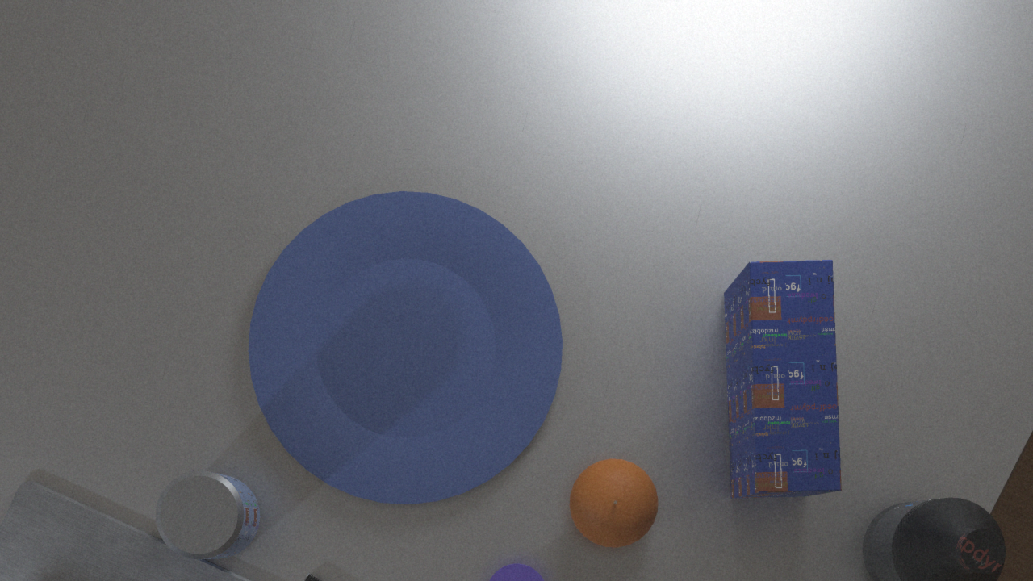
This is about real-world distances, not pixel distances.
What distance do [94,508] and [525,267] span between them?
39.2cm

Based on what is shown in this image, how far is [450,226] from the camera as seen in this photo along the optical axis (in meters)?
1.926

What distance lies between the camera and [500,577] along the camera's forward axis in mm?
1862

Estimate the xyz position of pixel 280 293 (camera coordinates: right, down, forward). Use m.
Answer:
(-0.188, 0.002, 1.919)

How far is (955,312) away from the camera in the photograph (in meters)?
1.931

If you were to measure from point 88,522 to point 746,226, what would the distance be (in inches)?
22.62

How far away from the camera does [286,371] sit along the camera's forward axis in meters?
1.915

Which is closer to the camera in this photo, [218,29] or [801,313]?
[801,313]

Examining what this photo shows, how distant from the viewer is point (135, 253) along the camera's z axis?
76.21 inches

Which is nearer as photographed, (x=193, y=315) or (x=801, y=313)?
(x=801, y=313)

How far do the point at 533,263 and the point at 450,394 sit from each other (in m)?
0.123

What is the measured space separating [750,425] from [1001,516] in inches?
42.23

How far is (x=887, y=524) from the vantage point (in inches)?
71.61

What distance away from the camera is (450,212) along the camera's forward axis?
1.925 meters

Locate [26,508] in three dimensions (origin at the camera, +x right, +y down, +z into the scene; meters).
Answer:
(-0.387, 0.172, 1.902)

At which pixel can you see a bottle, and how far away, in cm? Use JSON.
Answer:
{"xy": [934, 542], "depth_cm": 168.7}

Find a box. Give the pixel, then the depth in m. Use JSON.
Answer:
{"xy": [782, 380], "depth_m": 1.712}

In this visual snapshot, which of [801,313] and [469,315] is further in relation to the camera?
[469,315]

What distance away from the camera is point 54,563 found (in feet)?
6.226
